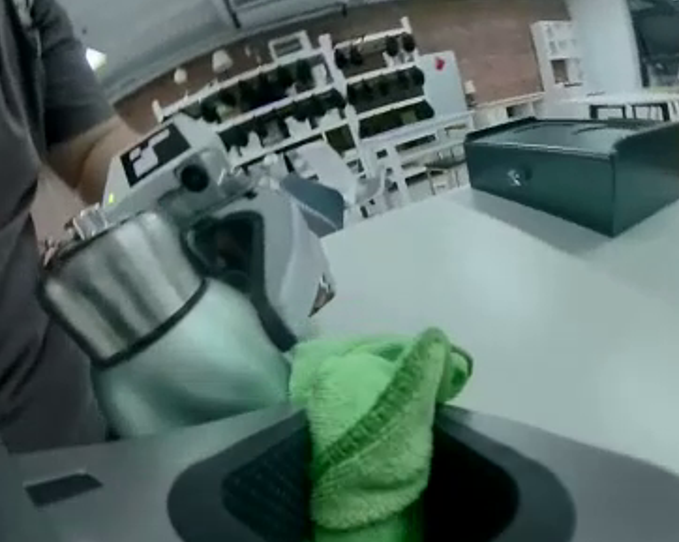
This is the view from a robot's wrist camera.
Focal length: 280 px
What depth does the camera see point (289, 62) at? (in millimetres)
2688

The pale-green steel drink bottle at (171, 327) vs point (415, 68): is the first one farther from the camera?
nope

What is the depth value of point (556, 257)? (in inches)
7.6

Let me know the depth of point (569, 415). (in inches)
4.0

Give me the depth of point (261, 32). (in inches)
114.5

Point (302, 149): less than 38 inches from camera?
nope

